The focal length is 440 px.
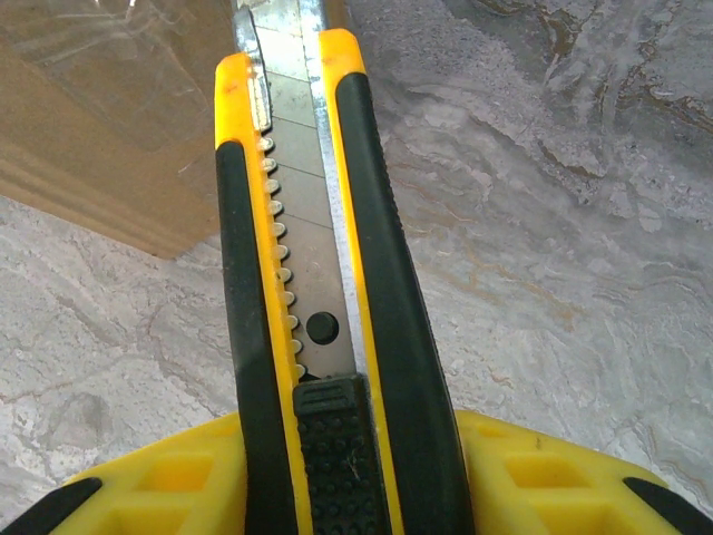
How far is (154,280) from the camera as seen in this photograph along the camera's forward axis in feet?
0.797

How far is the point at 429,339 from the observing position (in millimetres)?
70

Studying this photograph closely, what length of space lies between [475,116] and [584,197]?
0.249 feet

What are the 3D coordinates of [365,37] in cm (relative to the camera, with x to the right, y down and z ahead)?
(0.5, -14.1, 26.4)

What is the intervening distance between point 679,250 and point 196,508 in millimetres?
262

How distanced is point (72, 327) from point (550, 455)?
0.837ft

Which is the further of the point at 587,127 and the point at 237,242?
the point at 587,127

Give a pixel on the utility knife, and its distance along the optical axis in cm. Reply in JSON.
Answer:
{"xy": [295, 223], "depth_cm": 7.8}

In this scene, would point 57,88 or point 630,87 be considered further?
point 630,87

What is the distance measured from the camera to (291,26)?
3.25 inches

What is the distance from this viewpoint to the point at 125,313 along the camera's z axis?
240 mm

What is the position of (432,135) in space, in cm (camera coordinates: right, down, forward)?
(4.3, -7.6, 25.0)

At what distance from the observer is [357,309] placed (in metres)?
0.072

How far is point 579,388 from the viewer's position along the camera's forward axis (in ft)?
0.722

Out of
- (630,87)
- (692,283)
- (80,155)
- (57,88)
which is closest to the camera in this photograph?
(57,88)

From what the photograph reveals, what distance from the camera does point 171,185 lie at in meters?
0.180

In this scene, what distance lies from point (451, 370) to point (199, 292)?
0.467ft

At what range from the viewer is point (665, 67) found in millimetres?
249
